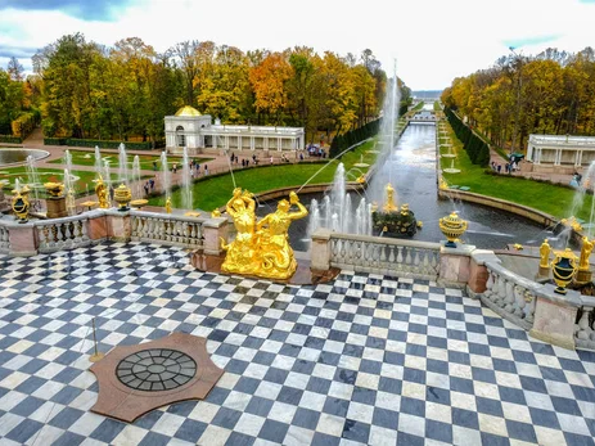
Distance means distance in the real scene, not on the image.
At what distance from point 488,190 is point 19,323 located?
4113 centimetres

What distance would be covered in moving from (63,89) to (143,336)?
234 feet

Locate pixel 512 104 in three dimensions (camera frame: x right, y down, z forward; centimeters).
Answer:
(2836, -1564, 6353)

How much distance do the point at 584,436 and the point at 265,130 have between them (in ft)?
194

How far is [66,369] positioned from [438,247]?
9880mm

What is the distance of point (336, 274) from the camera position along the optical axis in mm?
14285

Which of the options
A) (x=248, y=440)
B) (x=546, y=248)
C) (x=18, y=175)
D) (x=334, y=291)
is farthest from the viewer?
(x=18, y=175)

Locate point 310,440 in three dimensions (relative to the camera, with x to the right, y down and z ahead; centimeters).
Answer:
(21, 351, 771)

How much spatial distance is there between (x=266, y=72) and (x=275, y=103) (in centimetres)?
447

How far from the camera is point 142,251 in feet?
52.8

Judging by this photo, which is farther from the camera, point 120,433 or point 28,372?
point 28,372

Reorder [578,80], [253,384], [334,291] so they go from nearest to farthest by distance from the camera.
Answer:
1. [253,384]
2. [334,291]
3. [578,80]

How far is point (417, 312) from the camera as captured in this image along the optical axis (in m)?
12.0

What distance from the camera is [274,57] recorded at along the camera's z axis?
69.3 meters

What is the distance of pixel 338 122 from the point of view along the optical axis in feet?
244

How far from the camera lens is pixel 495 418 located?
828 centimetres

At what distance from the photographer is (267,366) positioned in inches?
380

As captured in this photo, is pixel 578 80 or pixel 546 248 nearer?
pixel 546 248

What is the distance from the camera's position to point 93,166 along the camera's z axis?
54.6m

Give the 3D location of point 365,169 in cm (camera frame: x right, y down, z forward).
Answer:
(811, -645, 5707)

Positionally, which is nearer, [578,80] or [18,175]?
[18,175]

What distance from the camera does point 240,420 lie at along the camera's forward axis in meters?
8.10

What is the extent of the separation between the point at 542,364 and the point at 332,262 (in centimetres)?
659
